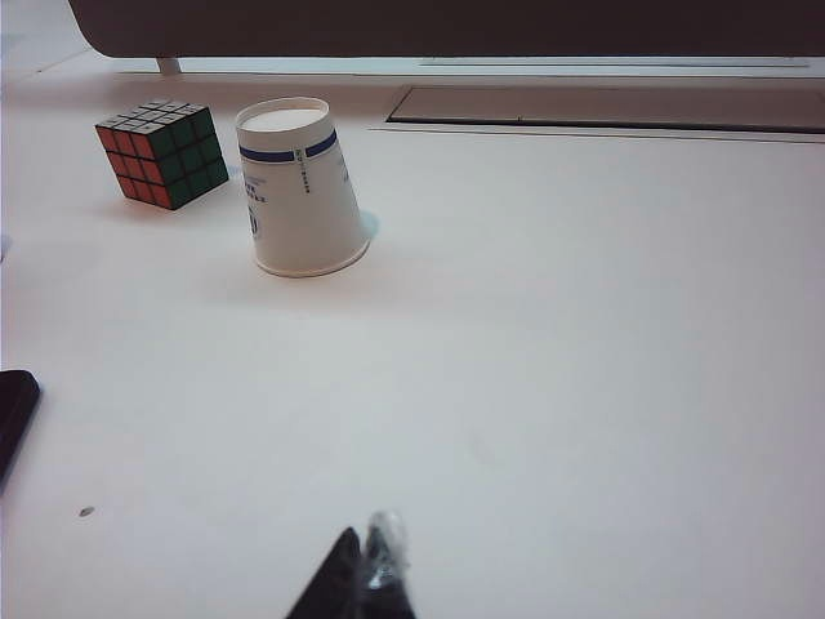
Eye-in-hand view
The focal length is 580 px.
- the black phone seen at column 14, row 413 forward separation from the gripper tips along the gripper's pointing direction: 5.4 in
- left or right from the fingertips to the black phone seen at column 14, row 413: left
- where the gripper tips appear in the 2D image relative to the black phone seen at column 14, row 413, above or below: below
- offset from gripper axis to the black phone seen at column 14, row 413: 7.0 in to the left and 3.9 in down
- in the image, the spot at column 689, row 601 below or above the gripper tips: below
